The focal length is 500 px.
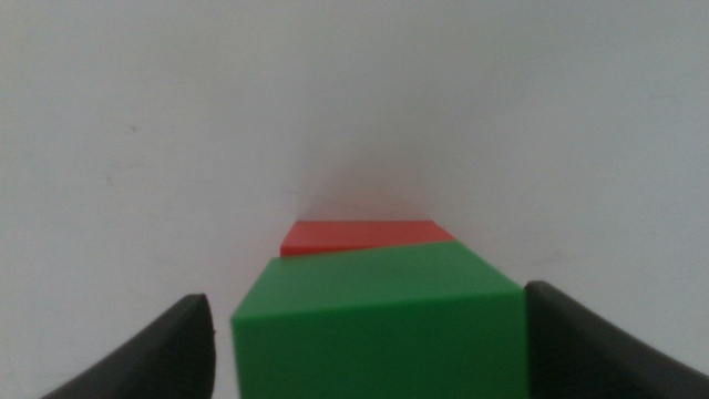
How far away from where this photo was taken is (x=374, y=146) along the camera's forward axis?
0.18 meters

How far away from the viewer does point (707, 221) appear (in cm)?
18.3

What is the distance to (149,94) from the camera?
0.17 metres

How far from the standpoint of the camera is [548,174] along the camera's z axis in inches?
7.10

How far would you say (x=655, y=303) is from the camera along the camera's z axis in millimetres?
184

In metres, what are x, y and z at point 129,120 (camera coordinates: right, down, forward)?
(-0.076, -0.027, 0.170)

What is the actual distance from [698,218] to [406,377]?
0.16m

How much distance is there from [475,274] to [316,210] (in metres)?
0.07

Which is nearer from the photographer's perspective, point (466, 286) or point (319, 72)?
point (466, 286)

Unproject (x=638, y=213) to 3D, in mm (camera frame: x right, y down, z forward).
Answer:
(103, 5, 182)

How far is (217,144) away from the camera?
173 millimetres

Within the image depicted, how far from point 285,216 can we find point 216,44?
0.06 m

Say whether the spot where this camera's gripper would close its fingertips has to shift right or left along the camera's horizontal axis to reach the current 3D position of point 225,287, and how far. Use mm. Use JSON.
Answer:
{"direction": "left", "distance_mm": 50}

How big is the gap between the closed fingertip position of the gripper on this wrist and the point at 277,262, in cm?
4.3

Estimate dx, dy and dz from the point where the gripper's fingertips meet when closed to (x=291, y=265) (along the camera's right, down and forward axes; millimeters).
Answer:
(-20, -14, 10)

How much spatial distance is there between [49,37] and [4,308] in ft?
0.31

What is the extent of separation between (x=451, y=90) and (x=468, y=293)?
8.9cm

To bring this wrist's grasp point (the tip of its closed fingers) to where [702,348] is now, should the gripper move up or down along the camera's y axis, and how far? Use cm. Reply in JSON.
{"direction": "down", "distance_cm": 2.4}

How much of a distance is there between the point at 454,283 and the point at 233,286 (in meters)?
0.09

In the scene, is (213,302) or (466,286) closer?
(466,286)

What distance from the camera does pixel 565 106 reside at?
0.18 meters

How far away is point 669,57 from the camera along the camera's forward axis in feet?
0.59

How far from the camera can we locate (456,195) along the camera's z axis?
0.591 feet

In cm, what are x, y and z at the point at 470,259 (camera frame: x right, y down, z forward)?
(3.4, 1.7, 14.5)
